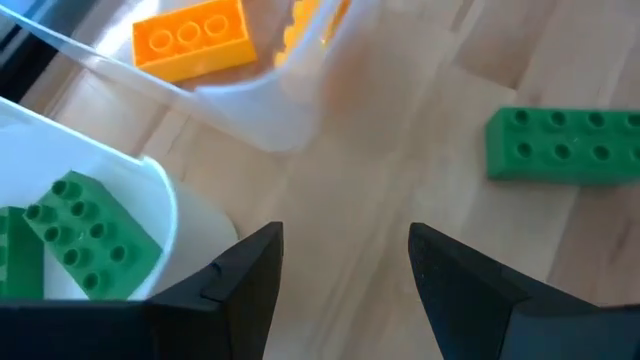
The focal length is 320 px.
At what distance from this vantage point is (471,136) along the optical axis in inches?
6.89

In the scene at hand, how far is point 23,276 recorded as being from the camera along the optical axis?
0.165 meters

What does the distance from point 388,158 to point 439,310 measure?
0.336 feet

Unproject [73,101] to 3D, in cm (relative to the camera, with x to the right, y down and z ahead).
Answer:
(-15.9, -5.2, 20.5)

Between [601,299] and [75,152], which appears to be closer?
[601,299]

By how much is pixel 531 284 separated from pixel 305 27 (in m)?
0.150

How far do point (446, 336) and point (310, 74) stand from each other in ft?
0.336

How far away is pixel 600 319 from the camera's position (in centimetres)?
4.3

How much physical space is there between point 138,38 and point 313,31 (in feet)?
0.421

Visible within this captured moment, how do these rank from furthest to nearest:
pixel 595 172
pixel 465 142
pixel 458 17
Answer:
1. pixel 458 17
2. pixel 465 142
3. pixel 595 172

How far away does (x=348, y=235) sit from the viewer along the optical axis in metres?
0.168

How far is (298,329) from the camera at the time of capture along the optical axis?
0.159m

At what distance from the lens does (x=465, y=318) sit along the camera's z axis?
73 mm

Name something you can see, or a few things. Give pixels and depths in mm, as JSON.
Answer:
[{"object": "loose green block", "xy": [562, 145], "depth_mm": 147}]

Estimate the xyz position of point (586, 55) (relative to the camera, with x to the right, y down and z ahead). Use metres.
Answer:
(0.149, -0.072, 0.181)

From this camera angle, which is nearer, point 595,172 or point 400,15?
point 595,172

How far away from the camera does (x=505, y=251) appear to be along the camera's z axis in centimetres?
15.8

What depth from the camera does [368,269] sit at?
0.163 meters
